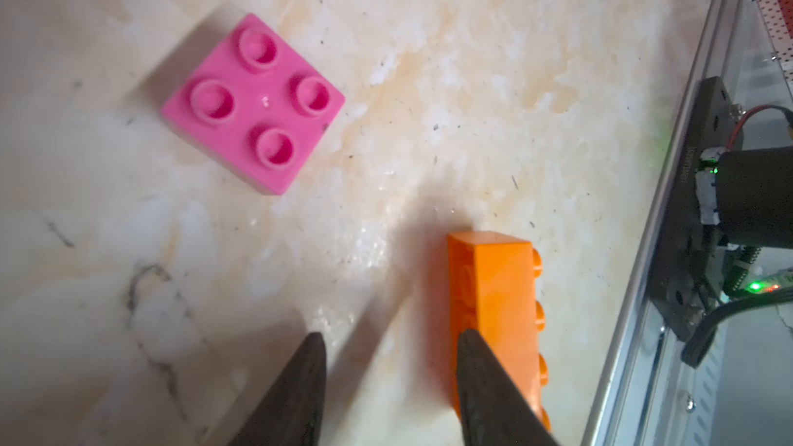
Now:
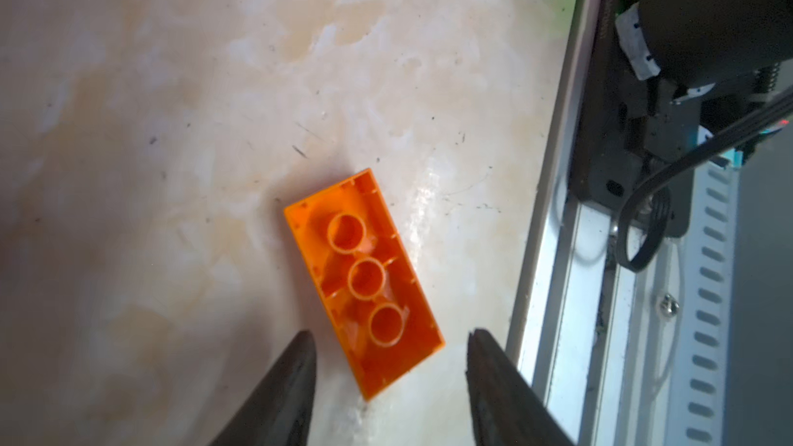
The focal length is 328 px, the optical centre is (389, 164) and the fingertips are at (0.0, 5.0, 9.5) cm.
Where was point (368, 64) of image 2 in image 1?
[562, 134]
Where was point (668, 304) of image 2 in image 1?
[690, 402]
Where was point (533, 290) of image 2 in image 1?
[616, 357]
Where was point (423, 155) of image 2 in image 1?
[578, 220]
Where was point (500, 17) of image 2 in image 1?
[632, 137]
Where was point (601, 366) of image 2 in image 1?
[640, 439]
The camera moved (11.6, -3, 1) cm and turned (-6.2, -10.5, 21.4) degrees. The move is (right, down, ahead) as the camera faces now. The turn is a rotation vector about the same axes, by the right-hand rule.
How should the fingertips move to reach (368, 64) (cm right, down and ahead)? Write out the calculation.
Match in image 1: (562, 134)
Lens distortion: small
With the camera's turn undone = (562, 134) rotated by (6.2, 10.5, -21.4) degrees = (618, 9)
Disparity in x = 618 - 368 = 250 px
Pixels from centre = 618 - 389 = 229 px
Depth = (focal length × move right - pixels from centre × move ahead) / disparity = (328 × 11.6 - 229 × 1) / 250 = (3804.8 - 229) / 250 = 3575.8 / 250 = 14.3 cm
Right of the camera ≈ -0.9 cm
Down from the camera ≈ -4.1 cm
Offset = (right, down, depth) - fingertips = (-0.9, -4.1, 14.3) - (0.0, 5.0, 9.5) = (-0.9, -9.1, 4.8) cm
Would closing now pinch that exact spot? no
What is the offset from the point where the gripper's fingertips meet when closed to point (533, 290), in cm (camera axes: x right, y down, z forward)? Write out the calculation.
Match in image 1: (616, 357)
Lens distortion: small
With the camera's turn undone = (616, 357) rotated by (6.2, 10.5, -21.4) degrees = (764, 224)
Disparity in x = 764 - 533 = 231 px
Pixels from centre = 764 - 389 = 375 px
Depth = (focal length × move right - pixels from centre × move ahead) / disparity = (328 × 11.6 - 375 × 1) / 231 = (3804.8 - 375) / 231 = 3429.8 / 231 = 14.8 cm
Right of the camera ≈ 6.4 cm
Down from the camera ≈ 5.3 cm
Offset = (right, down, depth) - fingertips = (6.4, 5.3, 14.8) - (0.0, 5.0, 9.5) = (6.4, 0.3, 5.3) cm
Would closing now pinch that exact spot? no
